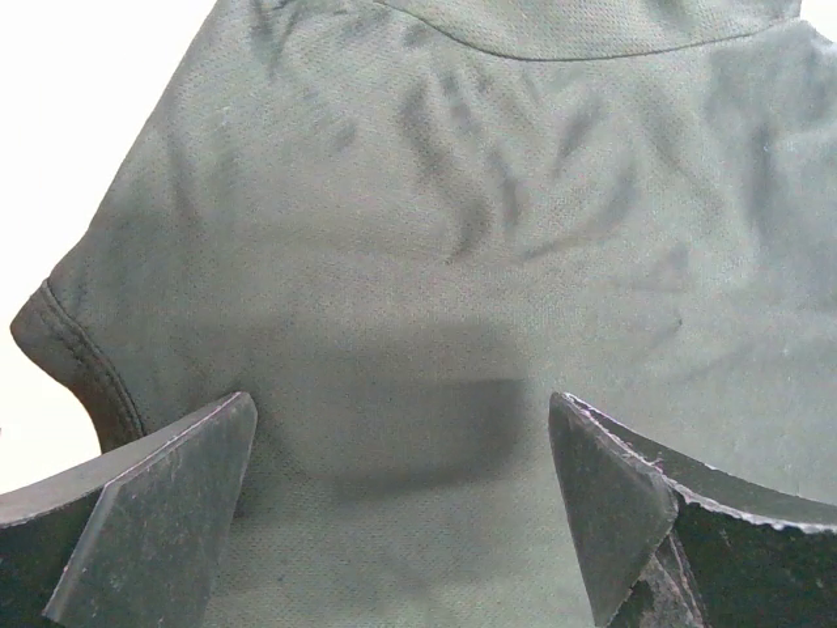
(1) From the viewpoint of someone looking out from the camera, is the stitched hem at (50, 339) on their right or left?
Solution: Left.
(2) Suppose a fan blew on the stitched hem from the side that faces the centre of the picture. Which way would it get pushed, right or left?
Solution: Left.
